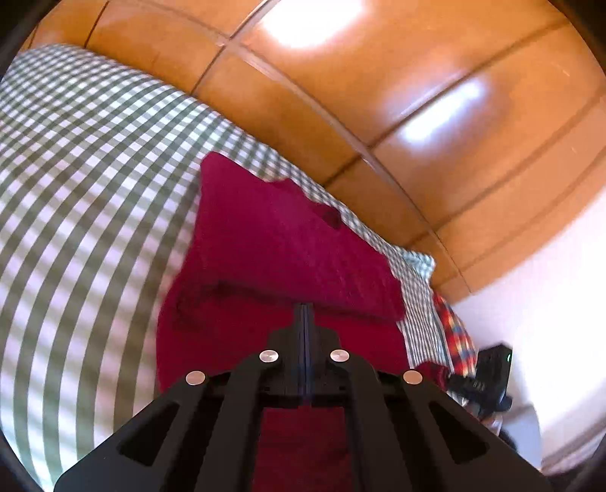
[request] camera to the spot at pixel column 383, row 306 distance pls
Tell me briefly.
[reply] Close to 413 millimeters.
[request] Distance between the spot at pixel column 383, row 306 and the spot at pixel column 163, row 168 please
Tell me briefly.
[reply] Roughly 416 millimeters in a straight line.
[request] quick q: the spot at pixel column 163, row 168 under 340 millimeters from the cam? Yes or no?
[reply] yes
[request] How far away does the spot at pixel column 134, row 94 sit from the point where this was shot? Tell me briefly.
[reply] The spot at pixel column 134, row 94 sits about 243 millimeters away.
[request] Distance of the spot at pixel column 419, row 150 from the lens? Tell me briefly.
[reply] That's 496 millimeters.
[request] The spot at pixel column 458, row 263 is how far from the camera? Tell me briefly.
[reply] 849 millimeters from the camera.
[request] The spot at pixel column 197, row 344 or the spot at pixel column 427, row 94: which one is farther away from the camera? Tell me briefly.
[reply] The spot at pixel column 427, row 94 is the farther one.
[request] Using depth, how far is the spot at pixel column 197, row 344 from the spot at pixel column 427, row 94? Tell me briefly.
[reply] Close to 599 millimeters.
